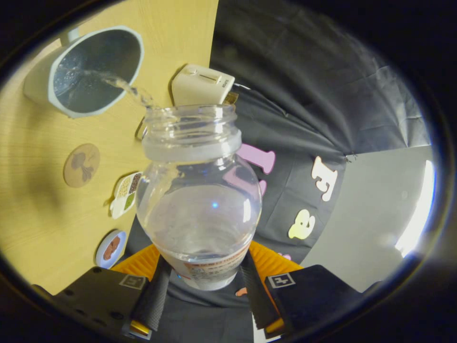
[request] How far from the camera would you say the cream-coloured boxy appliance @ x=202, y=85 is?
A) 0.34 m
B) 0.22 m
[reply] A
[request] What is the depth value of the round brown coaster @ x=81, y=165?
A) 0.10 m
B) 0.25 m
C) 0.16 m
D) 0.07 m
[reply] C
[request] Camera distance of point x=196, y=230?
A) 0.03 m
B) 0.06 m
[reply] B
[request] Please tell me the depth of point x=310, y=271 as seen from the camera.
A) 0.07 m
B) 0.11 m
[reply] A
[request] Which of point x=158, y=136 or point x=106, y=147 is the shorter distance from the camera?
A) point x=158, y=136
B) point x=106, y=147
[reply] A
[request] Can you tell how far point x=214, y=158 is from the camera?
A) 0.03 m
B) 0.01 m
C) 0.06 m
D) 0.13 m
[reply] C
